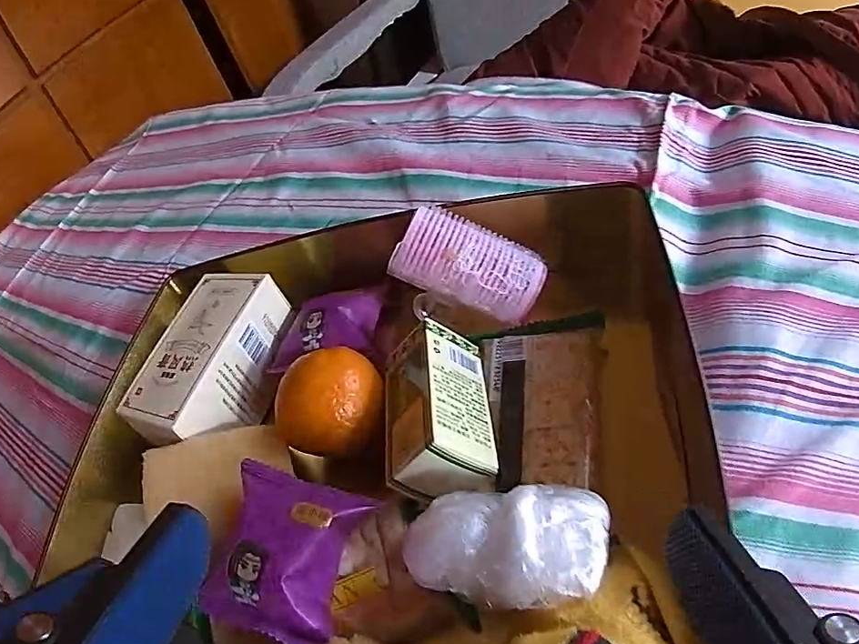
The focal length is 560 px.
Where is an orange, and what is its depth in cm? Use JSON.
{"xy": [330, 391], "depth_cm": 22.9}
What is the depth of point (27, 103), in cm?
70.5
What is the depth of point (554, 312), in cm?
26.5
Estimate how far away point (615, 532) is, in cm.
19.5
